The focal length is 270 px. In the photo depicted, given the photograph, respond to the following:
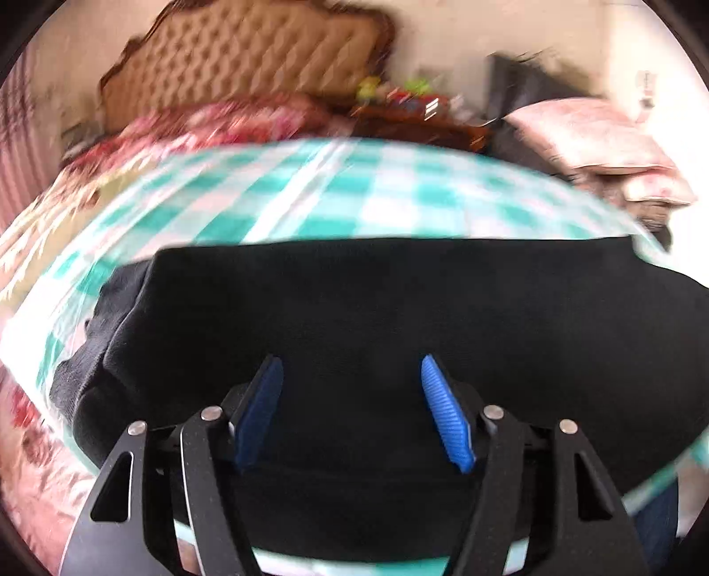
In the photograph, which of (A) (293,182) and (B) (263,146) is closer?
(A) (293,182)

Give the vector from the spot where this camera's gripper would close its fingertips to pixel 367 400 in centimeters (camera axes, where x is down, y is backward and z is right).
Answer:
(2.3, -0.5, 0.7)

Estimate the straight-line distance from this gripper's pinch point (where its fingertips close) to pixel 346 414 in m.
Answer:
0.029

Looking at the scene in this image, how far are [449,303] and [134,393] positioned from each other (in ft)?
0.680

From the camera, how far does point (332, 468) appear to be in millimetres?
111

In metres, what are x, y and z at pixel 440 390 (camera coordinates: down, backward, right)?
(0.035, -0.089, 0.031)

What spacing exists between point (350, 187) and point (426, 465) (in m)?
0.313

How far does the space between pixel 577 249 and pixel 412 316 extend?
247 mm

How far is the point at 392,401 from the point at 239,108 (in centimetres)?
125.9

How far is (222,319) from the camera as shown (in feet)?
0.530

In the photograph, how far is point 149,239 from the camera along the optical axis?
0.244 meters

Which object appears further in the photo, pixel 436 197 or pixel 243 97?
pixel 243 97

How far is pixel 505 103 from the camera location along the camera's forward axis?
89.1 centimetres

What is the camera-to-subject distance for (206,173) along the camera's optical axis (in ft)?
1.247

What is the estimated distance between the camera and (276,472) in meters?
0.107

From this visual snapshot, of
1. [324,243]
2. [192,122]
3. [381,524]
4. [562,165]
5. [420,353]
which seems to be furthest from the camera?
[192,122]

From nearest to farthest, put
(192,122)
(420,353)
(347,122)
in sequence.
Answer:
1. (420,353)
2. (192,122)
3. (347,122)

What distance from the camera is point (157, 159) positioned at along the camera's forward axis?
50.5cm

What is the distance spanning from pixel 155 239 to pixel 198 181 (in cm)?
16.0

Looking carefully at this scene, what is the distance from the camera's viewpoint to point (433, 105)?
0.969 meters

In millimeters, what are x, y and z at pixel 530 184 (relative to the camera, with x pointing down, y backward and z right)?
(-203, -411, 335)

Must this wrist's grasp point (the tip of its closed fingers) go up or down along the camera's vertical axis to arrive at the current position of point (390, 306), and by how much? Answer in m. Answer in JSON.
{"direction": "up", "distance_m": 0.025}

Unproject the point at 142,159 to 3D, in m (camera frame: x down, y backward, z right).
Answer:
(-0.379, -0.542, -0.608)

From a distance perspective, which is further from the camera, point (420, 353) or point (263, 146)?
point (263, 146)

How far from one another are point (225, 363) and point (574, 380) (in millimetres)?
225

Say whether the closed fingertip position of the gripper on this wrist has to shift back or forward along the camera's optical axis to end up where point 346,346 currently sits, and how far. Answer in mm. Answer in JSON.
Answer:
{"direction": "forward", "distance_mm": 29}

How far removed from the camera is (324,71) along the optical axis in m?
1.043
